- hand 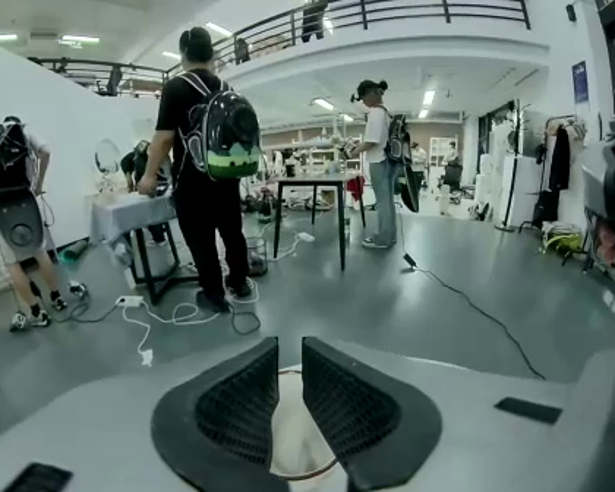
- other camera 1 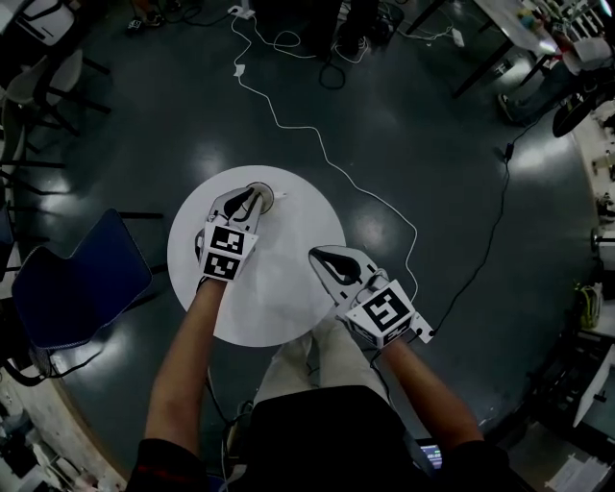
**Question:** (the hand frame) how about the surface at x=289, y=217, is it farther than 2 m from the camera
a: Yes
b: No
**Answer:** a

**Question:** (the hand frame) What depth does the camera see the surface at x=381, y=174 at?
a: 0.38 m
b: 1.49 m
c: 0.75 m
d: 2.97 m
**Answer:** d

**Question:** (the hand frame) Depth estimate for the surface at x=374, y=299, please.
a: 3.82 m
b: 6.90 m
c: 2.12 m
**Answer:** c

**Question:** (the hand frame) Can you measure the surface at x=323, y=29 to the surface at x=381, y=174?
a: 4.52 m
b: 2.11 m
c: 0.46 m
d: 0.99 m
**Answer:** a

